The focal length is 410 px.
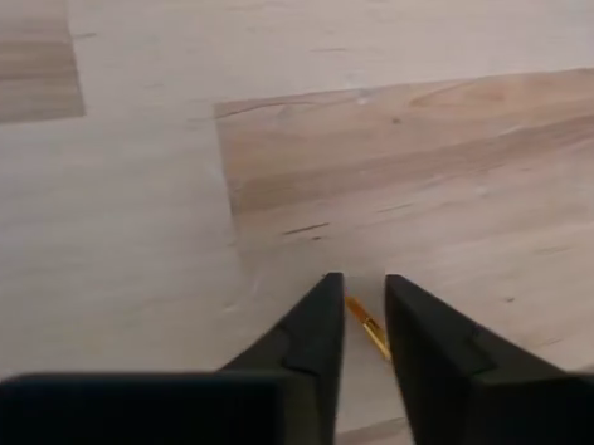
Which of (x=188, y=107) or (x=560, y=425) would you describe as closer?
(x=560, y=425)

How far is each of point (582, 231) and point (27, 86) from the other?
14.5 cm

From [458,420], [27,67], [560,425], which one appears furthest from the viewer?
[27,67]

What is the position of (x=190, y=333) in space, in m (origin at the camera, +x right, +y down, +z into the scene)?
(-0.024, 0.026, 0.096)

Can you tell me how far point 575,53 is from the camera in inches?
4.21

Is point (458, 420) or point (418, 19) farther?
point (418, 19)

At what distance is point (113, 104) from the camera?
9.2 cm

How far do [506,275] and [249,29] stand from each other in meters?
0.09

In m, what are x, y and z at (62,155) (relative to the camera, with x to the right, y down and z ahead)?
(-0.051, -0.015, 0.092)

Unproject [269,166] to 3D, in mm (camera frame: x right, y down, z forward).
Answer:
(-6, -13, 98)

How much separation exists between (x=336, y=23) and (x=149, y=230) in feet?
0.22

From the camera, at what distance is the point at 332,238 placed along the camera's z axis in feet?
0.33

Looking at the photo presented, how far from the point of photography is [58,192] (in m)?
0.09

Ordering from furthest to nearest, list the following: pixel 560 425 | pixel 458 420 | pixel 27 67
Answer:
1. pixel 27 67
2. pixel 458 420
3. pixel 560 425

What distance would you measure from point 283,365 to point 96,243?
2.21 inches

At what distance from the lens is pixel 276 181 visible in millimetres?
98

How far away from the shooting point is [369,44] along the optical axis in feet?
0.33

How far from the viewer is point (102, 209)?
0.307 feet

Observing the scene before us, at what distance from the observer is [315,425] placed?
59mm

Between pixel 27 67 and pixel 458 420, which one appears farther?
pixel 27 67

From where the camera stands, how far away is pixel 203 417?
0.04 metres

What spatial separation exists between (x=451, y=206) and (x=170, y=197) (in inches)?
2.77

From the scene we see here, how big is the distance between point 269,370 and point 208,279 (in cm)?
4.0
